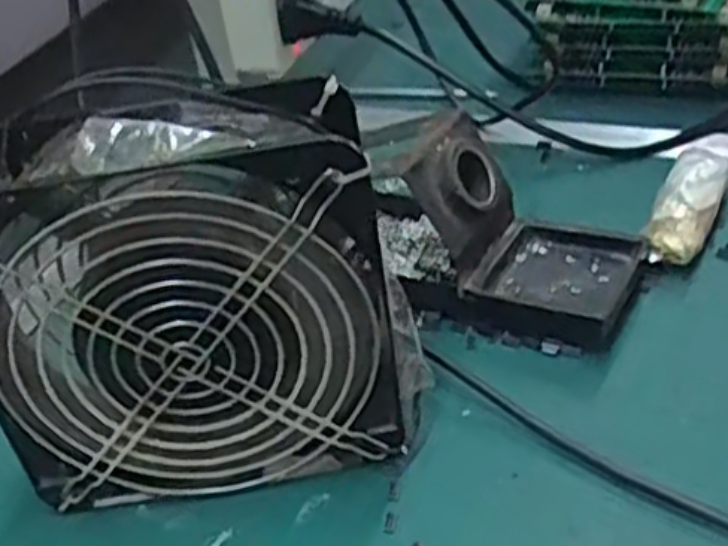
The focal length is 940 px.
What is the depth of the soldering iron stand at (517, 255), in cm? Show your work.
Endpoints: (361, 138), (621, 326)
Real size ≈ 15.2 cm
Apparent size = √((621 - 361)² + (326 - 138)²) = 321 px
Depth = focal length · real size / apparent size = 940 · 15.2 / 321 = 44.5 cm
